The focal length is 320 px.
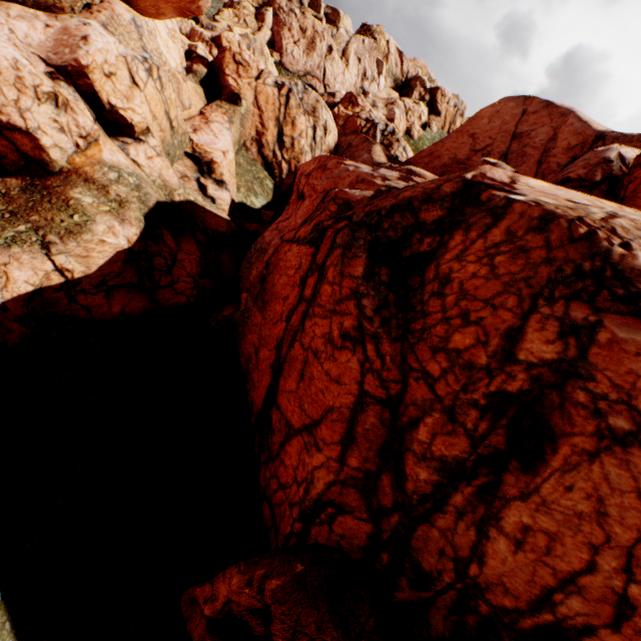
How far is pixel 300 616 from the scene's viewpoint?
6965mm

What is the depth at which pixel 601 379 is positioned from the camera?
20.1 ft

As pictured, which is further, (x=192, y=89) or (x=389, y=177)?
(x=192, y=89)

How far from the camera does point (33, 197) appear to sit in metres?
12.3

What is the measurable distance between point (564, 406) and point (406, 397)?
308cm

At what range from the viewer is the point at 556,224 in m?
6.85

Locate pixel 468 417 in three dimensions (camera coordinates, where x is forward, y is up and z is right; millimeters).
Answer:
(6918, -2086, 3189)

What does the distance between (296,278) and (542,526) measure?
933 centimetres

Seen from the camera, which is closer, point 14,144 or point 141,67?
point 14,144

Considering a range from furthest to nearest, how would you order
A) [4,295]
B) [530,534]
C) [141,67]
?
1. [141,67]
2. [4,295]
3. [530,534]

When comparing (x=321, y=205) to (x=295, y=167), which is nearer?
(x=321, y=205)

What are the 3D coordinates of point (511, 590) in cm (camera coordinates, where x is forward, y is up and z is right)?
(745, -628, 444)

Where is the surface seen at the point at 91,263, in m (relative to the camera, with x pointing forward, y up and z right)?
(12.30, 2.17, -8.79)

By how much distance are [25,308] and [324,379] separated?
1060 centimetres

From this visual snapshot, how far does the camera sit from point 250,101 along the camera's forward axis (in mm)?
26234

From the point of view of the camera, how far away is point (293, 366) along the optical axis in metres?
10.2

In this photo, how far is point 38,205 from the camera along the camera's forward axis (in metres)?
12.0

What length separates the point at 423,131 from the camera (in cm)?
5534

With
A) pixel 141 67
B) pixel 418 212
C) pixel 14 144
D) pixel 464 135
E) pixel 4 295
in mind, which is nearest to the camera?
pixel 418 212

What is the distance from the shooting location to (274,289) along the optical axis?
12.5 m

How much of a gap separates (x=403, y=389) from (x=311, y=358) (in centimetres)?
296

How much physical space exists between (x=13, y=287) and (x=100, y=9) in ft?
42.8

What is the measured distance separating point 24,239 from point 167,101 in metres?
10.7
